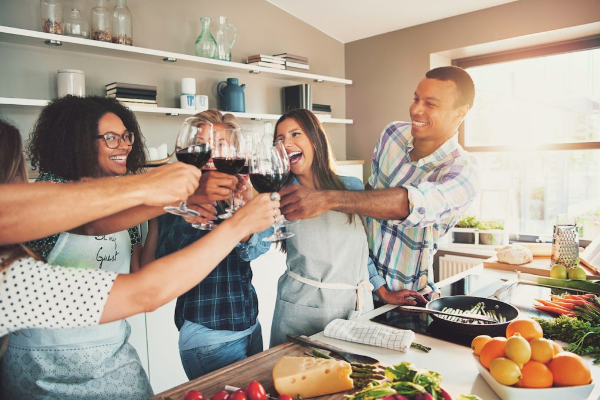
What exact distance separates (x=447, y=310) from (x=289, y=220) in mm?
635

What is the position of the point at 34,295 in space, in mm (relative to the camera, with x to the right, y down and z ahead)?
(-510, 184, 872)

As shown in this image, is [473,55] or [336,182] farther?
[473,55]

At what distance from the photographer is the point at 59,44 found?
2.73 metres

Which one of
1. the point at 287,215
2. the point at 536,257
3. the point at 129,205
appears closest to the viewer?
the point at 129,205

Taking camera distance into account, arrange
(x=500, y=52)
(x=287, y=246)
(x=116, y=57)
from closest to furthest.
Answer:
1. (x=287, y=246)
2. (x=116, y=57)
3. (x=500, y=52)

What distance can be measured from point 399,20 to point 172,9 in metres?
1.95

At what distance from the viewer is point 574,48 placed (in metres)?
3.57

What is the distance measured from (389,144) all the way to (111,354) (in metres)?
1.31

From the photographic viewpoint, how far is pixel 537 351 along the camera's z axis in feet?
3.36

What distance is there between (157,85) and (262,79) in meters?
1.02

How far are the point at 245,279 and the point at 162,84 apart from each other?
86.3 inches

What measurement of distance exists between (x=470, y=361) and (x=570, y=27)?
3.05 m

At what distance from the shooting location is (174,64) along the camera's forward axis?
3.40 metres

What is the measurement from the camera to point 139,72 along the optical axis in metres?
3.25

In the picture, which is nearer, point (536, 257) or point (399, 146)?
point (399, 146)

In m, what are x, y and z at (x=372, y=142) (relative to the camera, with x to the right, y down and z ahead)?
(0.73, -0.58, 4.52)

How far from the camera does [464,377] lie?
116 centimetres

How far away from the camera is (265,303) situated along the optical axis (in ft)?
10.8

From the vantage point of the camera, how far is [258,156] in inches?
44.1

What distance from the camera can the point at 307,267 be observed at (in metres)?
1.61

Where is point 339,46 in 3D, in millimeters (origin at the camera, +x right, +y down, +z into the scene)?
(408, -1586, 4684)

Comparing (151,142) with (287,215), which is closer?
(287,215)
